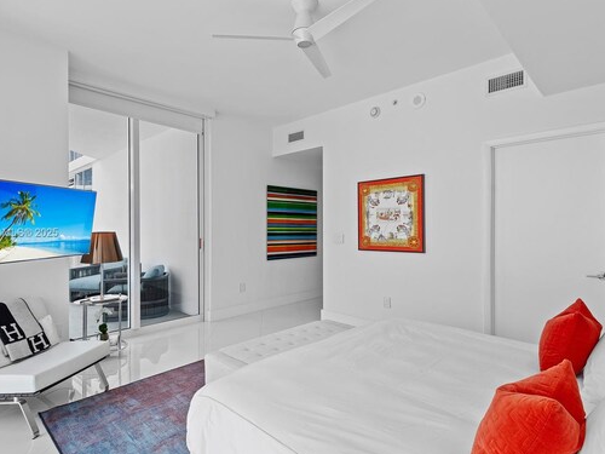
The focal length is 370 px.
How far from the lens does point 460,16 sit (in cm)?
284

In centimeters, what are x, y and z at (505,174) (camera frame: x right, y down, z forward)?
(194, -50, 357)

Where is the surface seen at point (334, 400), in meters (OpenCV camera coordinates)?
(0.13, 0.70, 1.48)

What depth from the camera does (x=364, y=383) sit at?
5.38 ft

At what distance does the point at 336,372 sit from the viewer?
175 centimetres

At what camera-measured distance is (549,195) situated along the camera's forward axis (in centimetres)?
330

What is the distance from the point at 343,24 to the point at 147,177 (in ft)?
9.45

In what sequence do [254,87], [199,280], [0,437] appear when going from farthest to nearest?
1. [199,280]
2. [254,87]
3. [0,437]

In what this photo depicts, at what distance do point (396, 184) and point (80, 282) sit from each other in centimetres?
379

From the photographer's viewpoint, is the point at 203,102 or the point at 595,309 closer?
the point at 595,309

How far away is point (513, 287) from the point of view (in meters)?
3.51

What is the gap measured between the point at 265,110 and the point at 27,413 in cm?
411

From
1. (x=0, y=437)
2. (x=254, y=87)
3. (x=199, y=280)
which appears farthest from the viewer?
(x=199, y=280)

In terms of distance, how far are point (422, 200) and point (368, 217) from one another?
74cm

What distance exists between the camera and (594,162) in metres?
3.08

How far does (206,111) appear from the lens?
4.85m

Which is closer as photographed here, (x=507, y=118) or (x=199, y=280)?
(x=507, y=118)

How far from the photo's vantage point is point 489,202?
3599mm

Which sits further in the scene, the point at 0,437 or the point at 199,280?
the point at 199,280

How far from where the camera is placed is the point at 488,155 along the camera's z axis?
3.62 meters

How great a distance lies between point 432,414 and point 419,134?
3336mm

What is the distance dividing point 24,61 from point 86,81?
694 mm

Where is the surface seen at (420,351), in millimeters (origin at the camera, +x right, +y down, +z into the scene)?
(649, 689, 2034)
